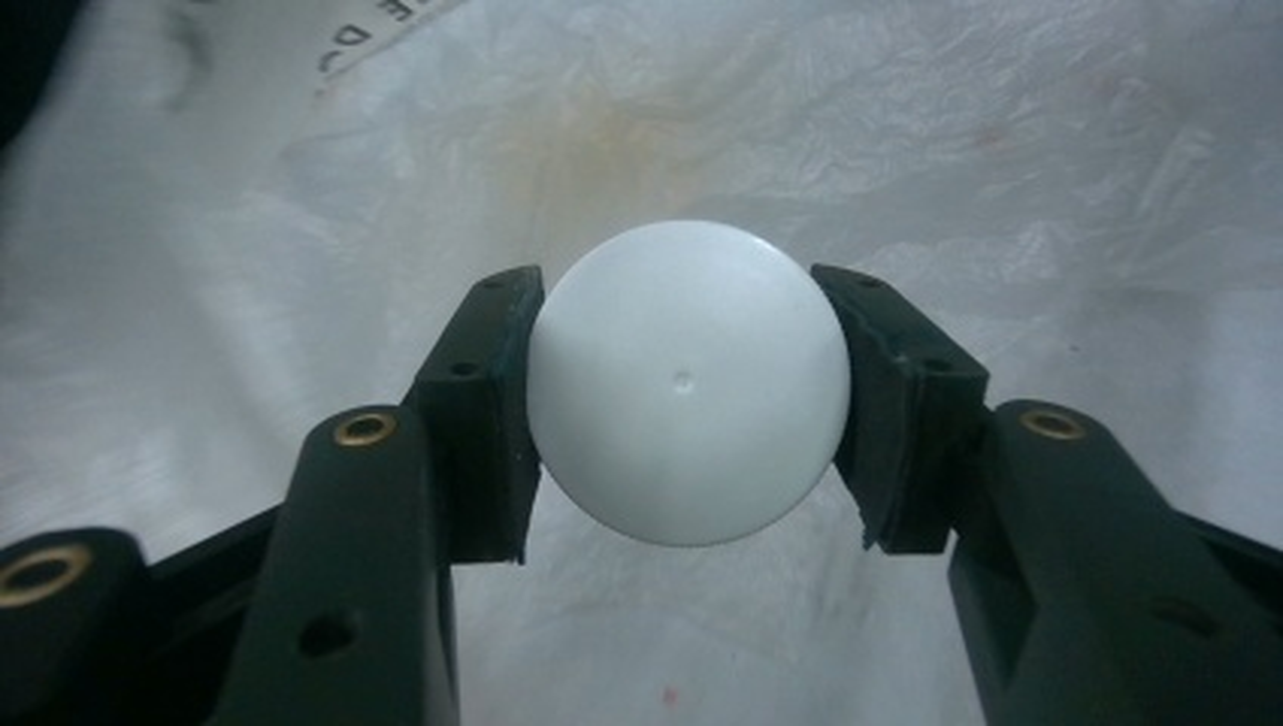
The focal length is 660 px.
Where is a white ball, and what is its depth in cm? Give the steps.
Position in the image: (688, 400)
Edges: (531, 382), (848, 382)
Apparent size = 848 - 531 = 317 px
Actual size: about 3.7 cm
Depth = focal length * actual size / apparent size = 660 * 3.7 / 317 = 7.7 cm
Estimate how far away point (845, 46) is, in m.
0.266
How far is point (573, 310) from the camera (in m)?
0.078
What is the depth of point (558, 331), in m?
0.078
